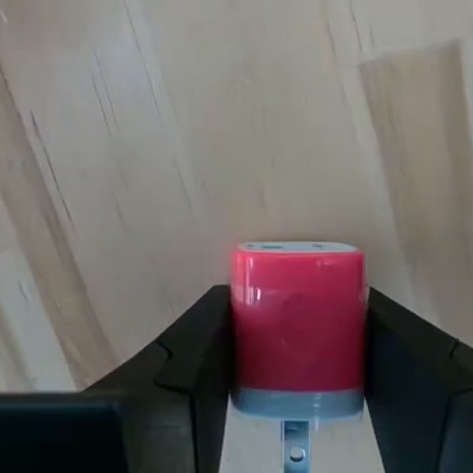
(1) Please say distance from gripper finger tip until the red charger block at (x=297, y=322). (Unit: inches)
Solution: about 1.0 inches
